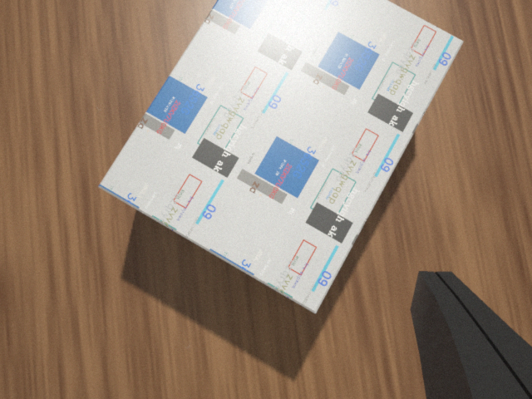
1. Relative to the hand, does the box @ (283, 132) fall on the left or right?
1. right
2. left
2
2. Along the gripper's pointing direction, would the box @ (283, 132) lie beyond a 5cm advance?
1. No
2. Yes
2
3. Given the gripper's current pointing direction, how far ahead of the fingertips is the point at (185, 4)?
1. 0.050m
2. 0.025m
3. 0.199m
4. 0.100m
3
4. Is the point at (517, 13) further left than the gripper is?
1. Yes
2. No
2
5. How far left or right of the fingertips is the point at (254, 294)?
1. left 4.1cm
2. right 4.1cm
1
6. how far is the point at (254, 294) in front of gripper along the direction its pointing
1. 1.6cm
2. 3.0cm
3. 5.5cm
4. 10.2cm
4
